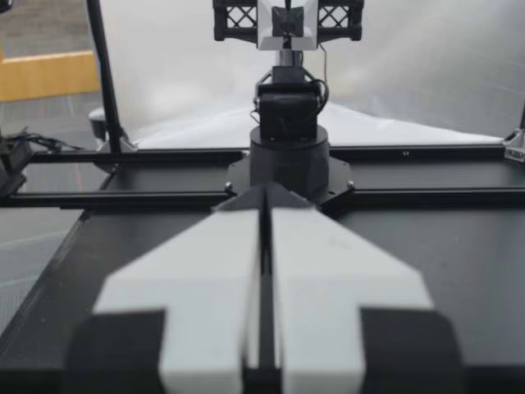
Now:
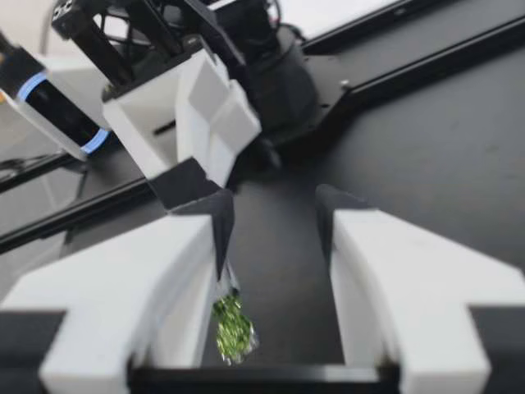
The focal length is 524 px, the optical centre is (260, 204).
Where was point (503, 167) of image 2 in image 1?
[449, 277]
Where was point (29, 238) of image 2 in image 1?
[50, 203]
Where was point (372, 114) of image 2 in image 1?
[364, 213]
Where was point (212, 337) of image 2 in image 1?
hidden
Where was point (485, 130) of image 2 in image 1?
[444, 251]
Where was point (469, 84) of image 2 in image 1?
[442, 218]
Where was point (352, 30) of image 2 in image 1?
[366, 152]
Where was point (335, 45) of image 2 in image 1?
[349, 158]
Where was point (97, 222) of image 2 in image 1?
[115, 211]
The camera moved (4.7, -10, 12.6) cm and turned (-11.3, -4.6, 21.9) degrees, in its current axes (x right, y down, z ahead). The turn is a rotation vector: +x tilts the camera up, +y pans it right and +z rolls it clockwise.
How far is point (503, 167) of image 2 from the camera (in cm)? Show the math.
In image 1: (449, 277)
Lens distortion: small
Corrected for the turn = (449, 277) rotated by (11.3, 4.6, -21.9) degrees = (493, 89)
Parallax in y = 89 − 167 = -78 px
Pixels from centre = 89 − 204 = -115 px
Depth = (focal length × move down − pixels from centre × move ahead) ÷ parallax = (524 × (-10) − (-115) × 12.6) ÷ (-78) = (-5240 − (-1449)) ÷ (-78) = -3791 ÷ (-78) = 48.6 cm
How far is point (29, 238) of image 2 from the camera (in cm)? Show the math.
In image 1: (50, 203)
Lens distortion: small
Corrected for the turn = (50, 203) rotated by (11.3, 4.6, -21.9) degrees = (91, 172)
Parallax in y = 172 − 238 = -66 px
Pixels from centre = 172 − 204 = -32 px
Depth = (focal length × move down − pixels from centre × move ahead) ÷ parallax = (524 × (-10) − (-32) × 12.6) ÷ (-66) = (-5240 − (-403.2)) ÷ (-66) = -4836.8 ÷ (-66) = 73.3 cm
